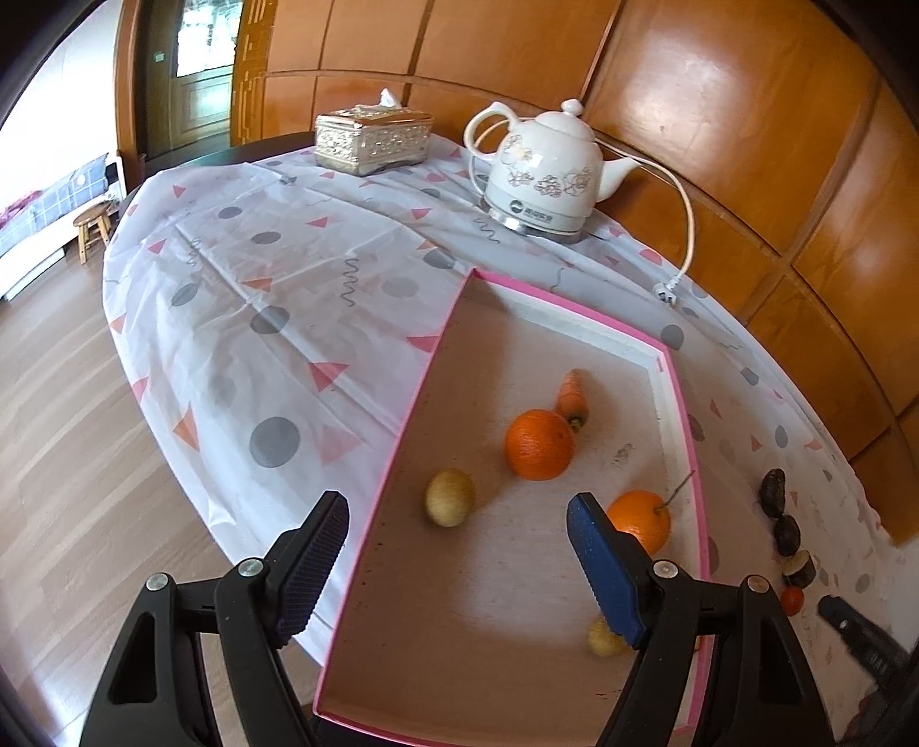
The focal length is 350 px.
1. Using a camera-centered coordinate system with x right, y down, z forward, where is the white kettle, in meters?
0.113, -0.269, 0.350
